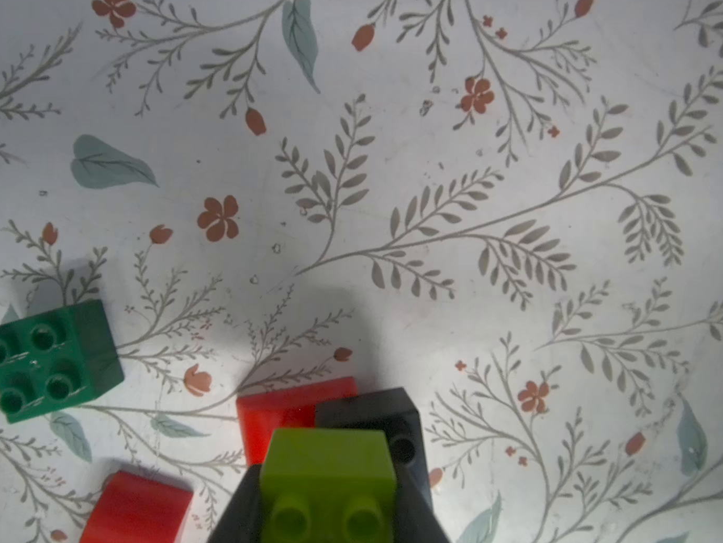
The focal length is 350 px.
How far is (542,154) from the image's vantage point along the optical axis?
14.6 centimetres

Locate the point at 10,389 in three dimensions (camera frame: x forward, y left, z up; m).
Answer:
(0.102, 0.116, -0.036)

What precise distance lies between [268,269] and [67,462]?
0.357ft

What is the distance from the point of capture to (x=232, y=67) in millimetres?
129

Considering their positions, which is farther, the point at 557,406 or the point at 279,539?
the point at 557,406

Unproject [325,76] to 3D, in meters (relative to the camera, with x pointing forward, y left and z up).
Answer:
(0.134, 0.014, 0.069)

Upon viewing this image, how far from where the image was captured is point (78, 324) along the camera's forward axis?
0.111 metres

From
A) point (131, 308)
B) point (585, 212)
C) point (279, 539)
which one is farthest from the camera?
point (585, 212)

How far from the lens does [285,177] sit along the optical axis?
133 millimetres

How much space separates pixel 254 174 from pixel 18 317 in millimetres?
105

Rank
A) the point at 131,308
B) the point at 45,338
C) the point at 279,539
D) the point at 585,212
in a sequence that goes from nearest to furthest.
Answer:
the point at 279,539 → the point at 45,338 → the point at 131,308 → the point at 585,212

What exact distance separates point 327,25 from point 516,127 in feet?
0.265

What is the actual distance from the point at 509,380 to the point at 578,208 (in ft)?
0.228

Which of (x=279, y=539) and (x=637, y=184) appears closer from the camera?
(x=279, y=539)

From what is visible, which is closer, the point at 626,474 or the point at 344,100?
the point at 344,100

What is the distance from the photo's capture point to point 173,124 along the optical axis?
0.415ft

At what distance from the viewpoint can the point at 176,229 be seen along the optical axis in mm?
128

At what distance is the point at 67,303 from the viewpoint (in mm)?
123

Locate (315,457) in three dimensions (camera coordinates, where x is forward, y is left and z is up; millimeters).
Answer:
(81, 11, -41)

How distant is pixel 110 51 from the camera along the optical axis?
122 millimetres

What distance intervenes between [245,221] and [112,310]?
0.061 meters

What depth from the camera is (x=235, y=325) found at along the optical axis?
13.3 cm
